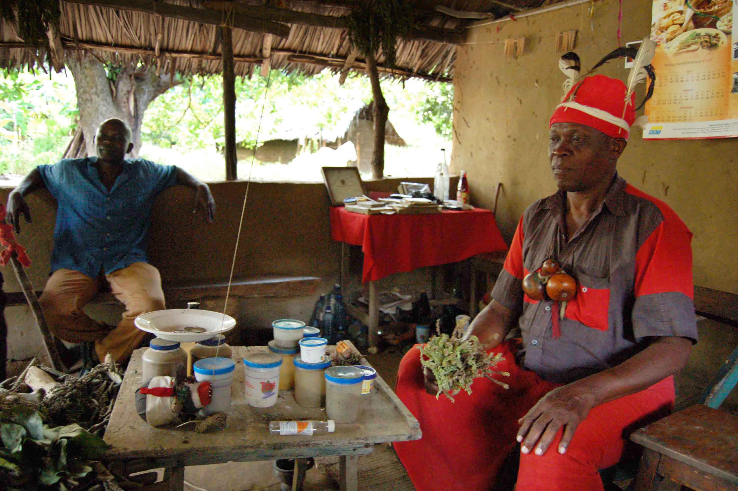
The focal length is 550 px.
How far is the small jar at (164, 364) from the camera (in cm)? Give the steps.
Edges: (178, 342), (142, 385)
Actual size ≈ 13.4 cm
Apparent size = √((178 − 142)² + (385 − 342)²) = 56 px
Depth = focal length × actual size ÷ apparent size = 550 × 13.4 ÷ 56 = 131.6 cm
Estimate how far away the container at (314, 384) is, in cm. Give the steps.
Edges: (300, 356), (300, 405)
Actual size ≈ 11.1 cm
Apparent size = 405 − 356 = 49 px
Depth = focal length × actual size ÷ apparent size = 550 × 11.1 ÷ 49 = 124.6 cm
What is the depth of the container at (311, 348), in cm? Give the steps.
Edges: (298, 342), (327, 342)
Actual size ≈ 6.4 cm
Apparent size = 327 − 298 = 29 px
Depth = focal length × actual size ÷ apparent size = 550 × 6.4 ÷ 29 = 121.4 cm
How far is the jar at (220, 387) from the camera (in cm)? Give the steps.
Edges: (214, 357), (214, 413)
Actual size ≈ 13.9 cm
Apparent size = 413 − 357 = 56 px
Depth = focal length × actual size ÷ apparent size = 550 × 13.9 ÷ 56 = 136.5 cm
